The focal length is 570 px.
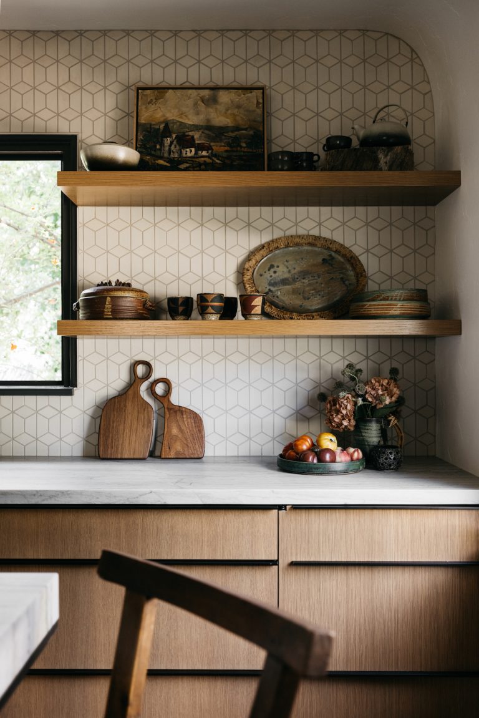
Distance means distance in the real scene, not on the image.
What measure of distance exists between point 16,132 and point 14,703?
2.28 meters

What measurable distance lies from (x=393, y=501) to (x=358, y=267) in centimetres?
110

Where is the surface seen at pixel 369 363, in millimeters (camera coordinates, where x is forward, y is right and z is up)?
(2574, 584, -20)

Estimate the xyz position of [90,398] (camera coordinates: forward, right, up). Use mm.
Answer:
(2586, -671, -180)

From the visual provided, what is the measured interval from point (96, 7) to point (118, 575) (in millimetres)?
2341

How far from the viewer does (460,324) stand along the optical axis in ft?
7.41

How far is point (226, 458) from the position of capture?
8.25 feet

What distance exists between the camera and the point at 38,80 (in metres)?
2.58

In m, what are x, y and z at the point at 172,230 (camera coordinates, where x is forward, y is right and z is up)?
(2.58, -0.30, 0.58)

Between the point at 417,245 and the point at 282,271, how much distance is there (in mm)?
618

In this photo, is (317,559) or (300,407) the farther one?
(300,407)

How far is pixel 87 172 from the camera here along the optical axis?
2240 mm

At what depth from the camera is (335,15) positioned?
8.07ft

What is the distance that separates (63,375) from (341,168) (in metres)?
1.51

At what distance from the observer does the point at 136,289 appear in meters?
2.36

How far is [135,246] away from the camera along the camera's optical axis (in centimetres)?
259

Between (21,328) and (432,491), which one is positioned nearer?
(432,491)

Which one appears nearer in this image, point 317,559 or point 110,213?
point 317,559

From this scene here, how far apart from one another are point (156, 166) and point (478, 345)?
1.52 meters

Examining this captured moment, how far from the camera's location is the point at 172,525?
1.90 m

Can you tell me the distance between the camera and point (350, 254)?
8.37 feet
